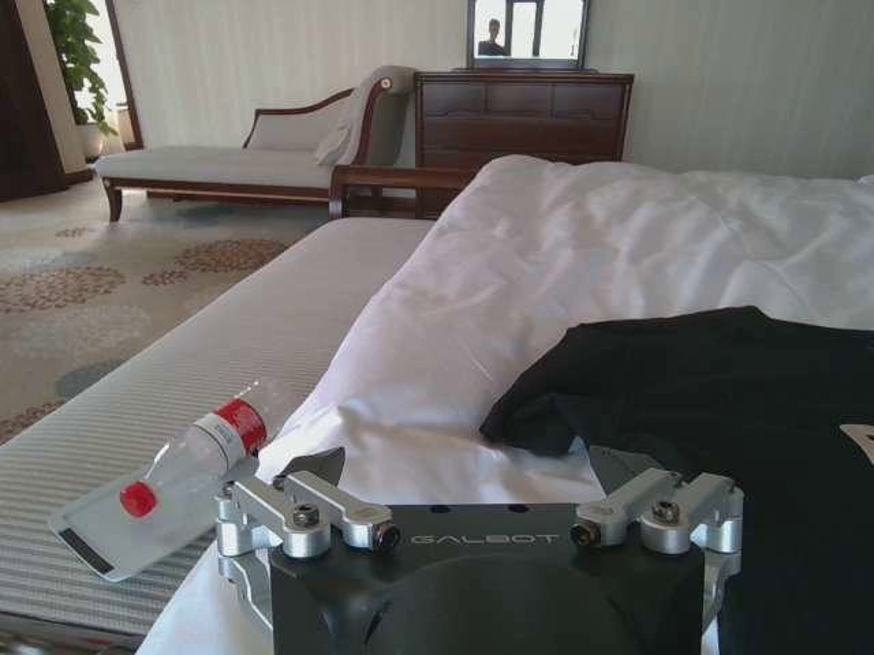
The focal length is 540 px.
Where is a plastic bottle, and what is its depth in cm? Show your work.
Location: (198, 456)
Edges: (126, 510), (289, 390)
Size in pixels = sqrt((289 - 126)^2 + (510 - 390)^2) = 202 px
Actual size: about 21.4 cm
Distance from the camera = focal length * actual size / size in pixels = 540 * 21.4 / 202 = 57.2 cm
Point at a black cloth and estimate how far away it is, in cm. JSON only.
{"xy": [739, 395], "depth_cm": 41.3}
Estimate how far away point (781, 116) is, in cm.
312.1
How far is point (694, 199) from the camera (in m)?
1.075
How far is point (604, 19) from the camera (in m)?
3.077
